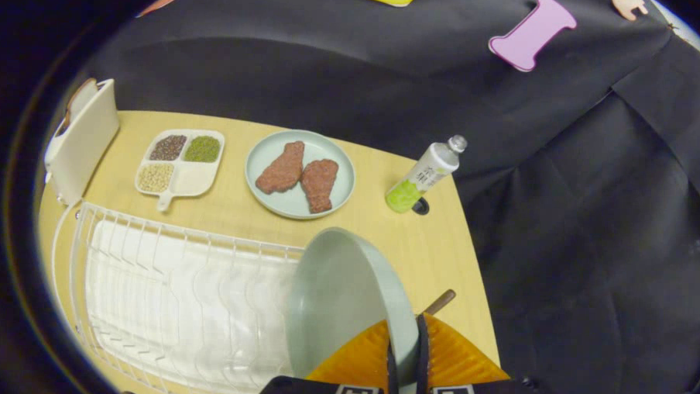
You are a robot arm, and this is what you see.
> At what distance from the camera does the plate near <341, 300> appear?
Approximately 20.4 cm.
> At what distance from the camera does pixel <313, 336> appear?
Approximately 21.8 cm.
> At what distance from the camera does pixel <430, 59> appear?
Approximately 45.6 cm.
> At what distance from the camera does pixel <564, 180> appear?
Approximately 57.8 cm.
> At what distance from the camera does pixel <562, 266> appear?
Approximately 53.0 cm.
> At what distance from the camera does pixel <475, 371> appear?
Approximately 6.4 cm.
